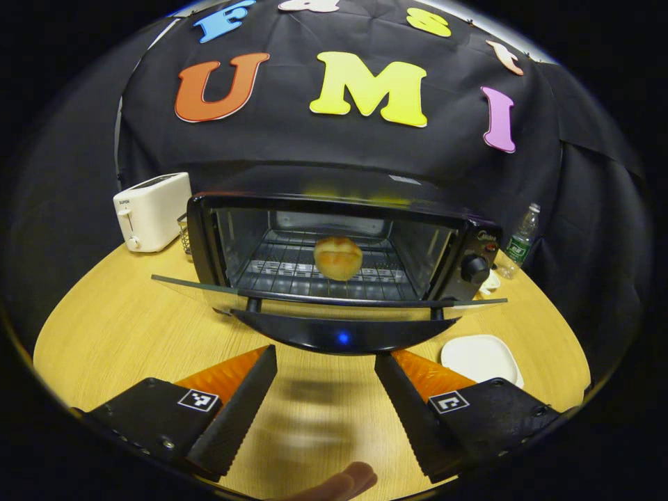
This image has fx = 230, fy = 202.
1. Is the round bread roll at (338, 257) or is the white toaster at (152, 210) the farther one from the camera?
The white toaster.
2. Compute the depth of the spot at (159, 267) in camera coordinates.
~34.2 cm.
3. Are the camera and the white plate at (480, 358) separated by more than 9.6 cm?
Yes.
